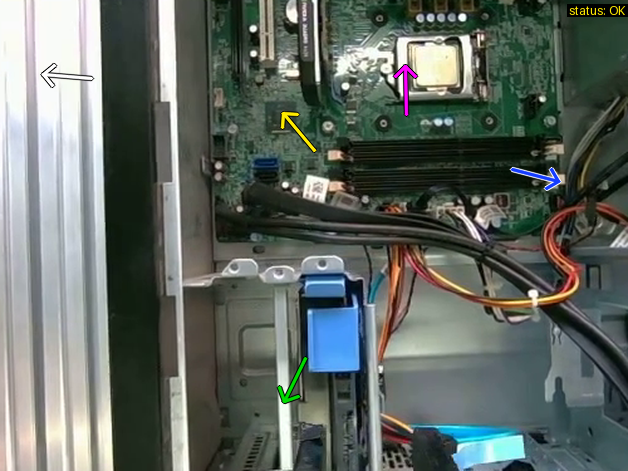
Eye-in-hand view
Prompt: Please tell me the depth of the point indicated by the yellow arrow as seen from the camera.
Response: I'd estimate 350 mm.

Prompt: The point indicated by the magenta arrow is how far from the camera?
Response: About 345 mm from the camera.

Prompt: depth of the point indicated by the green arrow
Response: Looks like 206 mm.

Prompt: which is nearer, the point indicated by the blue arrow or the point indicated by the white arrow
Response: I'd say the point indicated by the blue arrow.

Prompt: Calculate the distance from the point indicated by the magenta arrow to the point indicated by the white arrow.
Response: 262 mm

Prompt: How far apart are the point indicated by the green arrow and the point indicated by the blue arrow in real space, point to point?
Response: 236 mm or so.

